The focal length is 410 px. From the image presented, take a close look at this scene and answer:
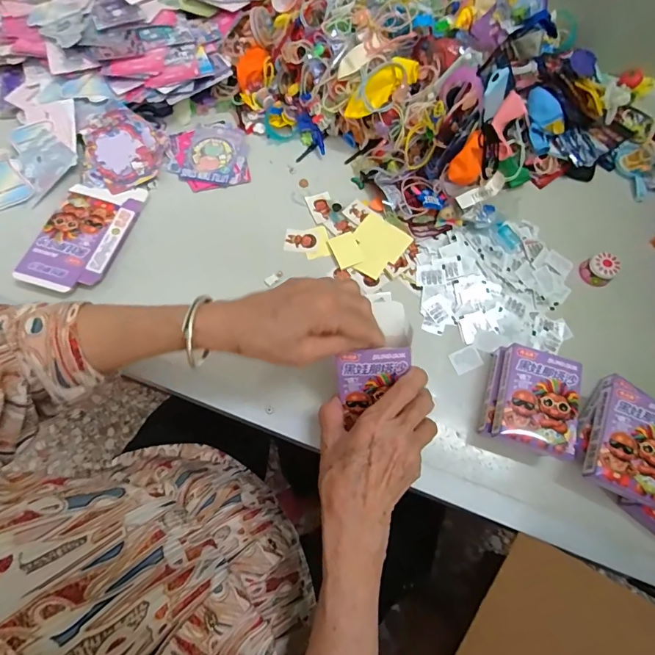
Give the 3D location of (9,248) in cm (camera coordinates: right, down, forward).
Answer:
(-34.7, -8.6, 44.7)

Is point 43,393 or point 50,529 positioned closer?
point 50,529

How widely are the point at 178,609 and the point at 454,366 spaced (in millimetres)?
319

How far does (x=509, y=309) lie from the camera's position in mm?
448

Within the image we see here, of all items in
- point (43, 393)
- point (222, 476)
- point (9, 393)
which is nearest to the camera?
point (9, 393)

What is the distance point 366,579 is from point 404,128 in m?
0.454

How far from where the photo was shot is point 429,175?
498 millimetres

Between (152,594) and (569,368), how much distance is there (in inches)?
14.99

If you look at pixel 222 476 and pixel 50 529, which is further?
pixel 222 476

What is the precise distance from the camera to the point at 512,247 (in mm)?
471

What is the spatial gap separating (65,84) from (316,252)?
382 mm

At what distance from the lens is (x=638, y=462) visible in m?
0.357

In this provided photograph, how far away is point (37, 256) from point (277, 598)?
1.396 ft

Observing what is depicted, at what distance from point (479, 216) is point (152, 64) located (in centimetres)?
43.7

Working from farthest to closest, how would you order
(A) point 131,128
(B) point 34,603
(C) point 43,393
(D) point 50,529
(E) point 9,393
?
(A) point 131,128 → (C) point 43,393 → (E) point 9,393 → (D) point 50,529 → (B) point 34,603

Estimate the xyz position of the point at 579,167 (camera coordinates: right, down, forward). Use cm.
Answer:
(31.4, -20.0, 51.0)

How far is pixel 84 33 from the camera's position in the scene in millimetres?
515

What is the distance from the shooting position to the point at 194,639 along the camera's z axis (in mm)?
258

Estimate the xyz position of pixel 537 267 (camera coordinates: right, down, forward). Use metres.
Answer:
(0.239, -0.068, 0.466)

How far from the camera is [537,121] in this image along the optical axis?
1.628 feet

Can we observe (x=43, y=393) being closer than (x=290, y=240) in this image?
Yes

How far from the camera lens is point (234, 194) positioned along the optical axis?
0.500 m

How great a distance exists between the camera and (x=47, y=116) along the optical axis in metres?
0.498
